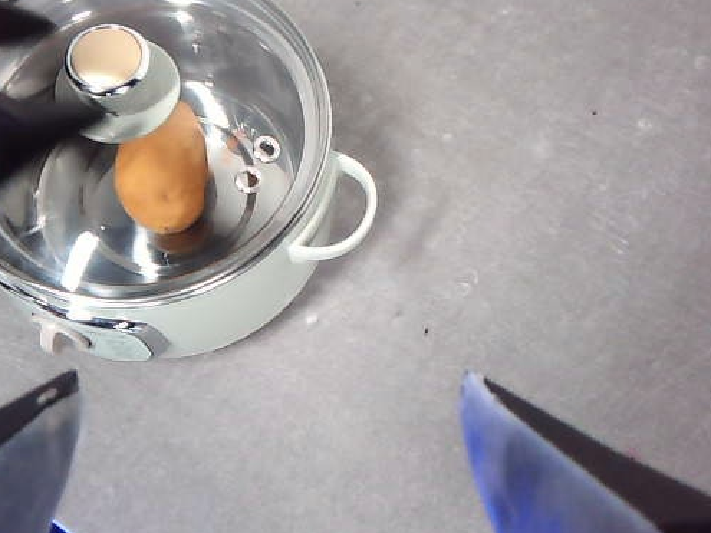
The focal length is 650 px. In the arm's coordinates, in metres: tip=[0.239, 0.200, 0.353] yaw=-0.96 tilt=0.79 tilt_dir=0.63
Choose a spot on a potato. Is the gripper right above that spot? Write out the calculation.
Potato: at (163, 171)
Where the gripper would land: (275, 503)
Error right in the image ~ -0.075 m
Error up in the image ~ 0.195 m
Image right, in the arm's axes = (cos(yaw), sin(yaw)) = (cos(-0.96), sin(-0.96)) = (0.574, -0.819)
Image up, in the arm's axes = (-sin(yaw), cos(yaw)) = (0.819, 0.574)
Move = error right * image right + error up * image up = -0.075 * (0.574, -0.819) + 0.195 * (0.819, 0.574) = (0.117, 0.173) m
Goal = tip + move = (0.239, 0.200) + (0.117, 0.173) = (0.356, 0.373) m
Length of the move = sqrt(0.117**2 + 0.173**2) = 0.209 m
Lined up (within 0.02 m)? 0.209 >= 0.02, so no
